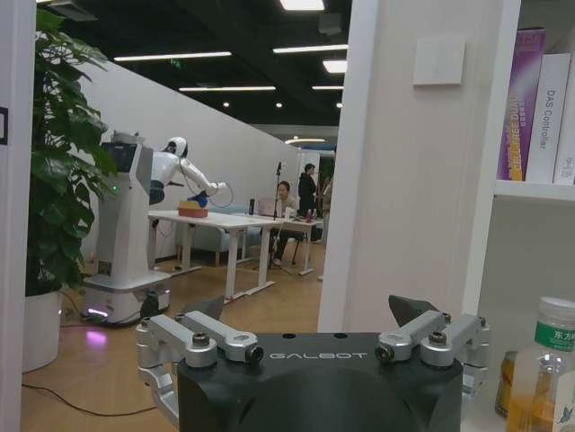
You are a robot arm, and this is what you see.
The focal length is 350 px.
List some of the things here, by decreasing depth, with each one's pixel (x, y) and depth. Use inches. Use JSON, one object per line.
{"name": "laptop", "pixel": [265, 206], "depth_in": 181.6}
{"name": "blue sofa", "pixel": [205, 238], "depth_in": 177.3}
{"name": "white table", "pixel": [296, 226], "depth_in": 175.8}
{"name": "red box", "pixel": [184, 212], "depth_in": 128.1}
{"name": "white table", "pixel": [233, 224], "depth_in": 124.6}
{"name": "white humanoid robot", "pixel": [124, 287], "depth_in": 93.7}
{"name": "green potted plant", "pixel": [69, 163], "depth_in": 64.0}
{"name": "white light switch", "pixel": [438, 60], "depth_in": 25.9}
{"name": "purple box", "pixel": [529, 49], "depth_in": 17.8}
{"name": "white box", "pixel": [549, 107], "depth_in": 17.6}
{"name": "clear plastic bottle", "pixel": [543, 399], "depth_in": 16.5}

